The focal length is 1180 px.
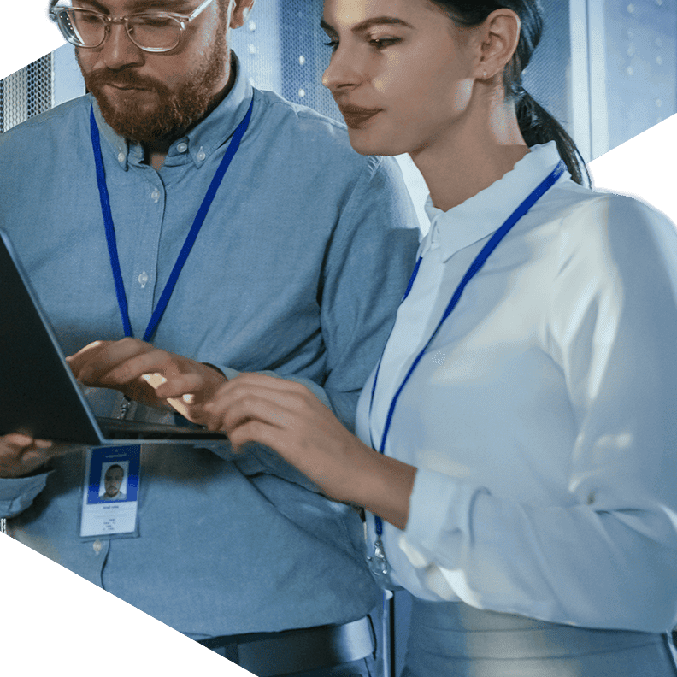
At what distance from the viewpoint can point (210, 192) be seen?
8.79ft

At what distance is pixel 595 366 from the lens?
2207 millimetres

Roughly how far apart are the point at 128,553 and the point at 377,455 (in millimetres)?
757

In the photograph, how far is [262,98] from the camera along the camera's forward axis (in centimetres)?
270

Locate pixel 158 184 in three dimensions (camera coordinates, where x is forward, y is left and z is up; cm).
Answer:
(270, 42, 36)

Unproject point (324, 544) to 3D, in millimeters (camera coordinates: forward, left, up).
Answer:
(2646, 32, -462)

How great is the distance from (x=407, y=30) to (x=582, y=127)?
47 cm

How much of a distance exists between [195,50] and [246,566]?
117cm

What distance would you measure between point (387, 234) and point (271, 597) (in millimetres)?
859

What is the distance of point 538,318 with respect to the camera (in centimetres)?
225

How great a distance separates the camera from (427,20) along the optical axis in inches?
92.0

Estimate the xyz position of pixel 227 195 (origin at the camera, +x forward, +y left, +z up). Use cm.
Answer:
(268, 25, 33)

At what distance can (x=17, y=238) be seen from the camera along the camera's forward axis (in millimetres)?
2795

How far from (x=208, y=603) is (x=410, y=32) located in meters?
1.34

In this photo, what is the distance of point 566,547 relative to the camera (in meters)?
2.25

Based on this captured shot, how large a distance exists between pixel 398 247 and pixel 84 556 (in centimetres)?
105

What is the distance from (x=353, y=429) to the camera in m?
2.53

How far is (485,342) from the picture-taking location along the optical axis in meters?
2.29
